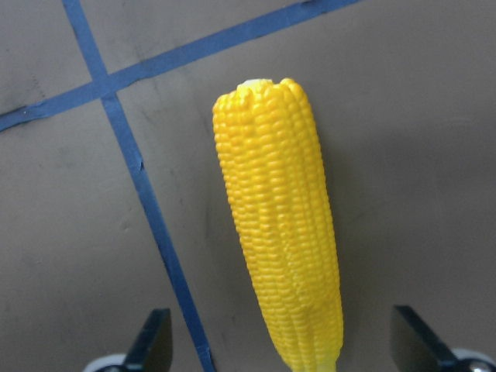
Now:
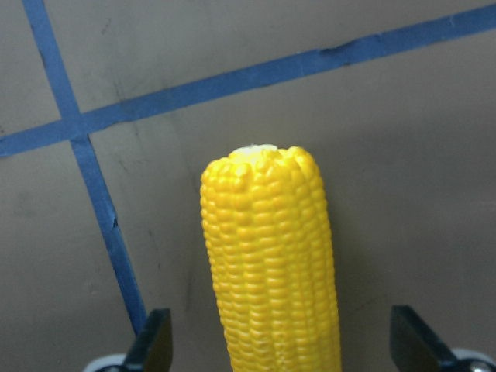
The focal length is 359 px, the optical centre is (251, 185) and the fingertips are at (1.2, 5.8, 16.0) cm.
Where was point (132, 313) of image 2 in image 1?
[160, 245]
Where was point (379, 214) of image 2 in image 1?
[362, 137]
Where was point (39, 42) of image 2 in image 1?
[71, 17]
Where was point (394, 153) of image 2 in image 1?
[369, 84]
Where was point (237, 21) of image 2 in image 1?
out of view
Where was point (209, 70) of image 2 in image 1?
[212, 28]
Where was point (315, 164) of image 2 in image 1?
[303, 92]
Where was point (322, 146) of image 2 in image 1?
[309, 83]
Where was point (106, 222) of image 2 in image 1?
[134, 166]
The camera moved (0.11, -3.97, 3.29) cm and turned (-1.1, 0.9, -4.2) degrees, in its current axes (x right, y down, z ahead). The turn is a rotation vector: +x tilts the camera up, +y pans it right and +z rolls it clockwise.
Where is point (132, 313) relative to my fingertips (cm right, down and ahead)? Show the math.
Same point in image 1: (160, 245)
Lens distortion: small
With the camera's turn undone = (160, 245) rotated by (1.1, -0.9, 4.2) degrees = (150, 231)
Shift in y = 231 - 313 = -82 px
Pixels from centre = 231 - 185 = 46 px
Depth = (focal length × move down - pixels from centre × move ahead) / shift = (359 × (-3.97) - 46 × 3.29) / (-82) = (-1425.23 - 151.34) / (-82) = -1576.57 / (-82) = 19.2 cm
Right of the camera = (x - centre x) × depth / focal length = (132 - 251) × 19.2 / 359 = -6.4 cm
Down from the camera = (y - centre y) × depth / focal length = (313 - 185) × 19.2 / 359 = 6.8 cm
Offset = (right, down, depth) - fingertips = (-6.4, 6.8, 19.2) - (1.2, 5.8, 16.0) = (-7.6, 1.0, 3.2) cm
Between the fingers? no
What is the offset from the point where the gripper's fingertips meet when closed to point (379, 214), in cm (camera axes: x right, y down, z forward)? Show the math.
Same point in image 1: (362, 137)
Lens distortion: small
With the camera's turn undone = (362, 137) rotated by (1.1, -0.9, 4.2) degrees = (360, 138)
Shift in y = 138 - 214 = -76 px
Pixels from centre = 138 - 185 = -47 px
Depth = (focal length × move down - pixels from centre × move ahead) / shift = (359 × (-3.97) - (-47) × 3.29) / (-76) = (-1425.23 - (-154.63)) / (-76) = -1270.6 / (-76) = 16.7 cm
Right of the camera = (x - centre x) × depth / focal length = (379 - 251) × 16.7 / 359 = 6.0 cm
Down from the camera = (y - centre y) × depth / focal length = (214 - 185) × 16.7 / 359 = 1.3 cm
Offset = (right, down, depth) - fingertips = (6.0, 1.3, 16.7) - (1.2, 5.8, 16.0) = (4.8, -4.5, 0.7) cm
Between the fingers? no
